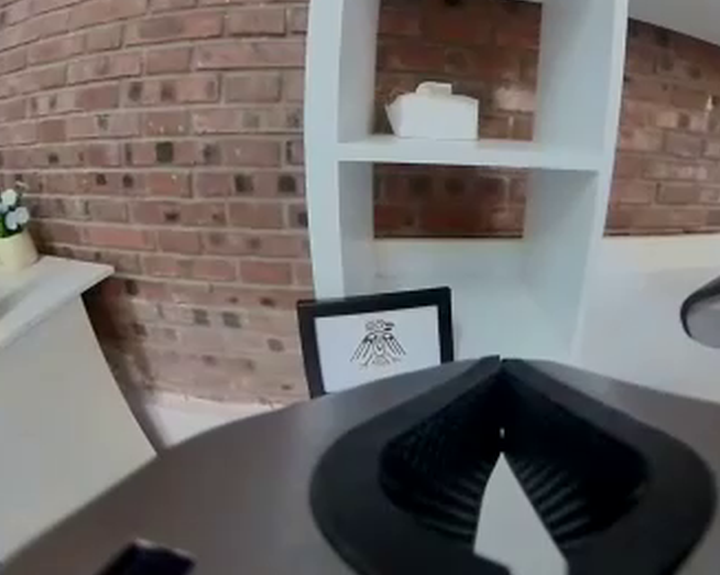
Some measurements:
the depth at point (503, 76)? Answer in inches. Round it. Depth: 18in.
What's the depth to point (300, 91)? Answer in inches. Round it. Estimated at 21in.
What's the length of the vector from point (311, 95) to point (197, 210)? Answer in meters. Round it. About 0.50m, straight-line.
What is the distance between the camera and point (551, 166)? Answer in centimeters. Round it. Somewhere near 26cm.
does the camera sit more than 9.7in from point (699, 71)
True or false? true
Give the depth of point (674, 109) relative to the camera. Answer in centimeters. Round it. The depth is 42cm.
